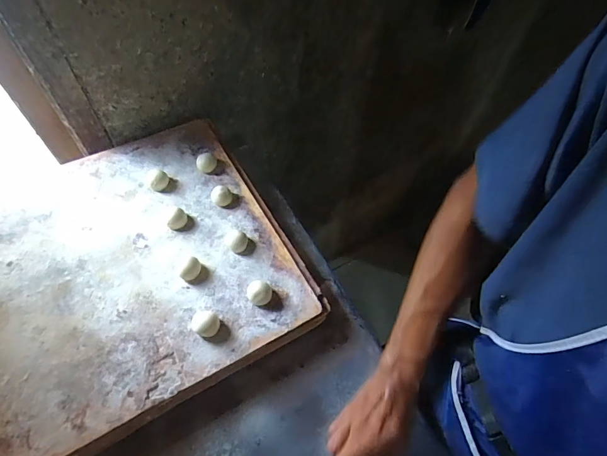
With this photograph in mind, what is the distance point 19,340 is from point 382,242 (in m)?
1.35

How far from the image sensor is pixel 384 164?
51.40 inches

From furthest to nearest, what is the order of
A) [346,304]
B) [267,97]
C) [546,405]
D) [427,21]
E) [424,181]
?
[424,181]
[427,21]
[267,97]
[346,304]
[546,405]

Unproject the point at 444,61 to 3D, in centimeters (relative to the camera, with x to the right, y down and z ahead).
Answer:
(40.7, -48.2, 107.4)

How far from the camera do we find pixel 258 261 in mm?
541

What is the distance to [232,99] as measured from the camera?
74.9 centimetres

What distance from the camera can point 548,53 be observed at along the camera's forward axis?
1.12 metres

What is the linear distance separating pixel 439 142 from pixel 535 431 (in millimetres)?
1159

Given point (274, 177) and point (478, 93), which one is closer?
point (274, 177)

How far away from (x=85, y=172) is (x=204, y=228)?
23.3 centimetres

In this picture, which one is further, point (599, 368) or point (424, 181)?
point (424, 181)

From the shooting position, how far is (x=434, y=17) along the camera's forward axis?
0.92 meters

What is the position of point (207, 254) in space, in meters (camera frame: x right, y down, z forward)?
(-0.140, 0.038, 0.542)

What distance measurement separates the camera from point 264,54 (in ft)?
2.31

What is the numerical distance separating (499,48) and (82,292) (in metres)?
1.18

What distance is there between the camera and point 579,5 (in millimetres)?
984

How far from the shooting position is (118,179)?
607mm

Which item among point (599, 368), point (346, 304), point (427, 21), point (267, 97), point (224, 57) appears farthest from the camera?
point (427, 21)

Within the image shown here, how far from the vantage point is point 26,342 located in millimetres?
464

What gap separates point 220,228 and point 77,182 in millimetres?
254

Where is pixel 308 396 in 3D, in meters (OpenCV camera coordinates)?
(0.006, 0.224, 0.493)

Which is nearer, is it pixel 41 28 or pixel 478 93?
pixel 41 28

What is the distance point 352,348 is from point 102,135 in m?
0.55
